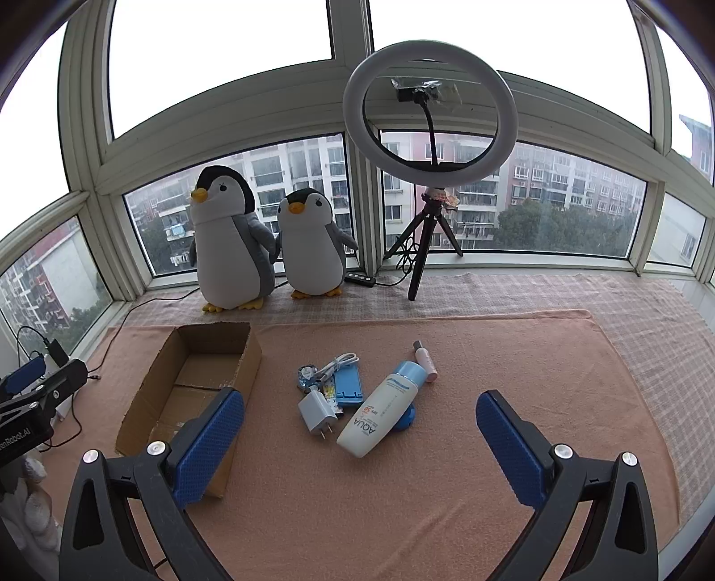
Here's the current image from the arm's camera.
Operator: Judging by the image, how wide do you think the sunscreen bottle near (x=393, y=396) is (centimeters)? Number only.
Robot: 4.5
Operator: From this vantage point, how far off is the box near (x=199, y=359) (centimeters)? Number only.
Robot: 43.3
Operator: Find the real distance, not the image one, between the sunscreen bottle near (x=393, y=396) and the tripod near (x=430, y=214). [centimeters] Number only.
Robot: 33.7
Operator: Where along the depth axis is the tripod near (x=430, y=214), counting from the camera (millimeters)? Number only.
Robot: 480
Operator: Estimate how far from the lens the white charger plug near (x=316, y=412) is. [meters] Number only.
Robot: 0.321
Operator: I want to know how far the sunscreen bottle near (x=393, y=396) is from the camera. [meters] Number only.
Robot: 0.316
